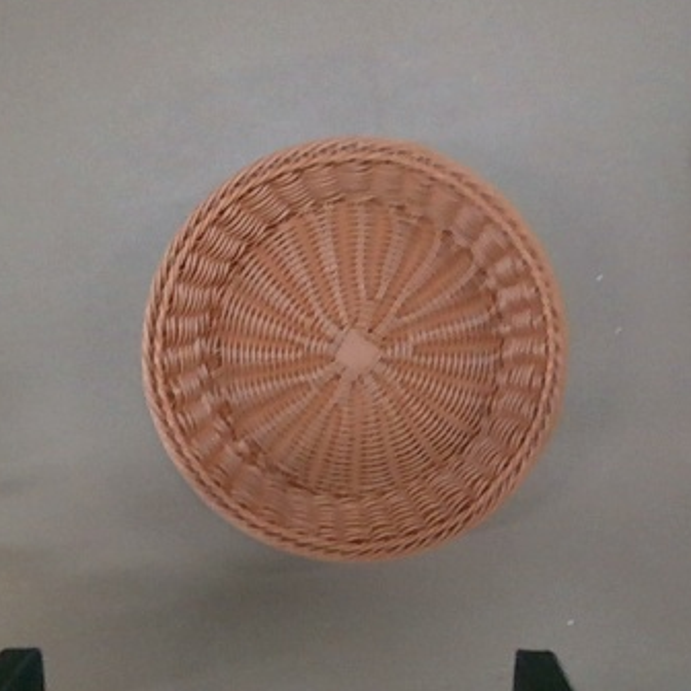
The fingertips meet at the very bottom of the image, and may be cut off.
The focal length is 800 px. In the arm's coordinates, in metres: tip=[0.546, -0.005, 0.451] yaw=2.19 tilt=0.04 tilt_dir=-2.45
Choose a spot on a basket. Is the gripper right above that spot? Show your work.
Basket: pixel (356, 346)
Where the gripper would land: (327, 400)
Offset right in the picture ≈ 0.023 m
Offset up in the picture ≈ 0.040 m
Picture right, in the arm's axes = (cos(yaw), sin(yaw)) = (cos(2.19), sin(2.19)) = (-0.580, 0.814)
Picture up, in the arm's axes = (-sin(yaw), cos(yaw)) = (-0.814, -0.580)
Move = offset right · picture right + offset up · picture up = 0.023 · (-0.580, 0.814) + 0.040 · (-0.814, -0.580) = (-0.046, -0.004) m
Target = tip + move = (0.546, -0.005) + (-0.046, -0.004) = (0.500, -0.009) m
Length of the move = √((-0.046)² + (-0.004)²) = 0.046 m
Lined up (within 0.02 m)? 0.046 ≥ 0.02, so no
